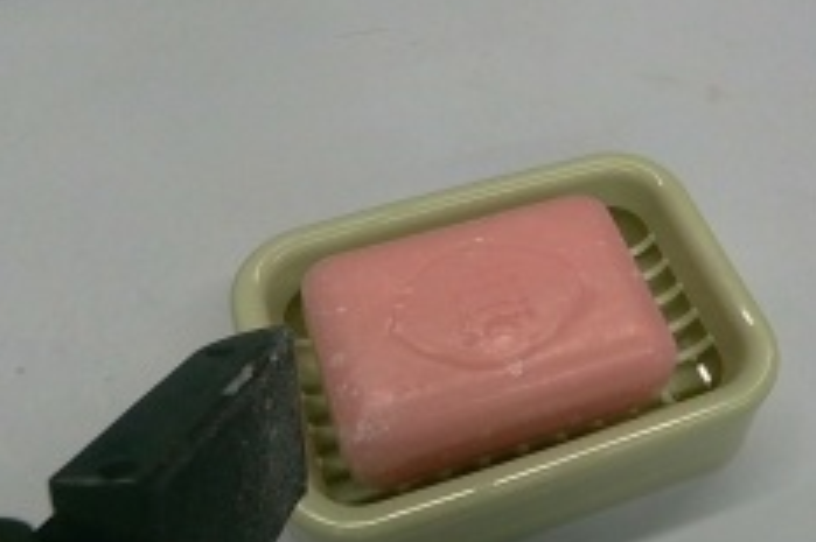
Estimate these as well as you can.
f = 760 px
[request] Down or up in the picture: which way must the pink soap bar go to end up at the pale green soap dish at <372, 536>? Return JSON.
[reply] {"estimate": "down"}
[request] With the gripper camera view in mind, would the pink soap bar be narrower than 33 millimeters? Return JSON.
[reply] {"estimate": false}
